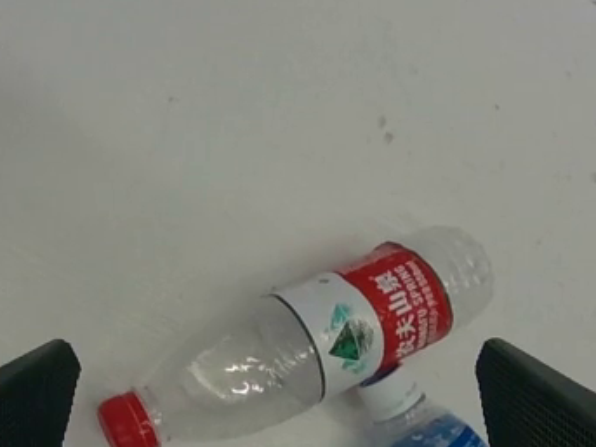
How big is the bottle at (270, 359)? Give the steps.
Real span ≈ 22.4 cm
Edges: (109, 438), (484, 255)
Span in pixels = sqrt((484 - 109)^2 + (438 - 255)^2) = 417 px
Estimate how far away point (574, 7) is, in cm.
53.7
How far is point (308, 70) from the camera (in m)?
0.429
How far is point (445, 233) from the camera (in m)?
0.386
